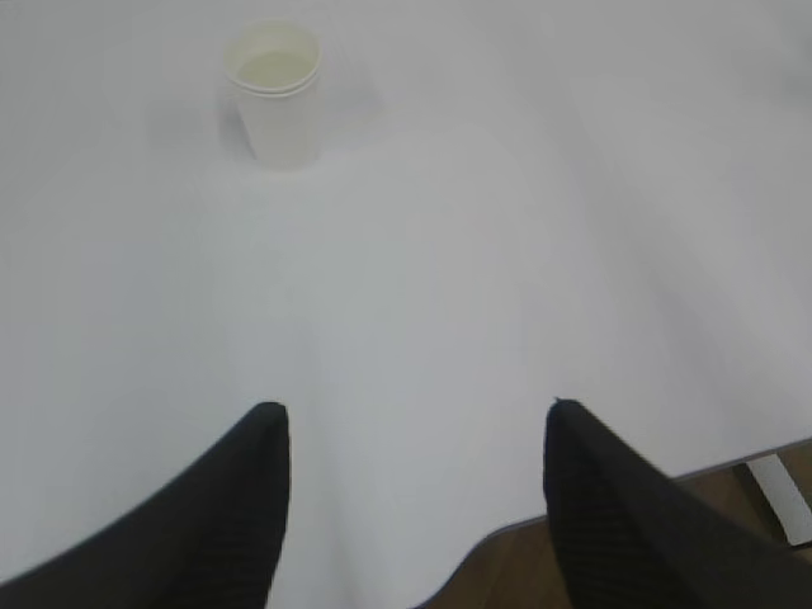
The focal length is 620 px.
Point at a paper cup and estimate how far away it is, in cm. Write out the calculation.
Location: (272, 60)
Endpoints: (237, 95), (317, 95)
Size in pixels = 317 - 237 = 80 px
Actual size ~ 5.1 cm
Distance from the camera = focal length * actual size / size in pixels = 620 * 5.1 / 80 = 39.5 cm
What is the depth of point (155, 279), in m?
0.413
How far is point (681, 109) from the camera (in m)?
0.526
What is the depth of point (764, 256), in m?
0.444
